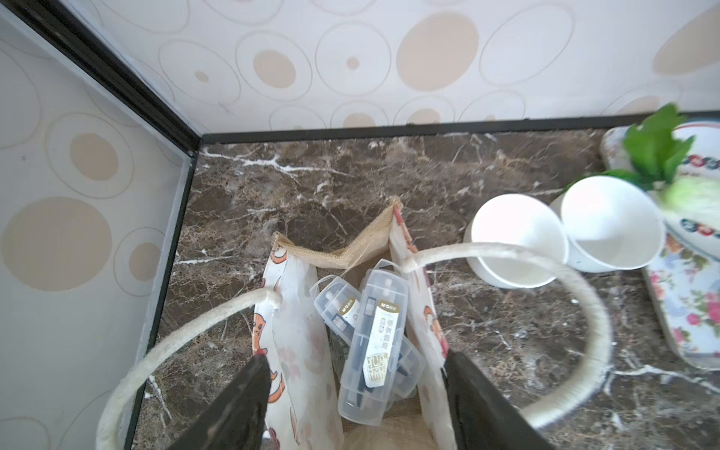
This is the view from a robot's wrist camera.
<question>Estimate depth: the spot at <291, 89>.
A: 15.2 inches
B: 8.5 inches
C: 2.6 inches
D: 4.7 inches</question>
<answer>A: 15.2 inches</answer>
<question>What's the distance from my viewpoint to the spot at <498, 316>?
A: 24.6 inches
B: 12.7 inches</question>
<answer>B: 12.7 inches</answer>
<question>For this image, determine the depth of the spot at <494, 84>.
A: 26.1 inches
B: 14.7 inches</question>
<answer>B: 14.7 inches</answer>
<question>Need the farther of the spot at <587, 293> and the spot at <111, 377> from the camera.
A: the spot at <111, 377>
B: the spot at <587, 293></question>
<answer>A: the spot at <111, 377></answer>
<question>Checking: how far is the spot at <475, 41> from my camera right now?
A: 12.5 inches
B: 26.5 inches</question>
<answer>A: 12.5 inches</answer>
<question>The spot at <432, 71> — depth?
A: 62.0 inches
B: 14.1 inches
C: 29.5 inches</question>
<answer>B: 14.1 inches</answer>
<question>Let me check the distance from the spot at <432, 71> to the spot at <587, 293>.
A: 5.6 inches
B: 3.7 inches
C: 12.7 inches
D: 8.4 inches</question>
<answer>C: 12.7 inches</answer>
<question>Q: distance between the spot at <498, 316> and the spot at <291, 89>?
A: 2.8 inches
B: 9.1 inches
C: 5.0 inches
D: 16.5 inches</question>
<answer>D: 16.5 inches</answer>
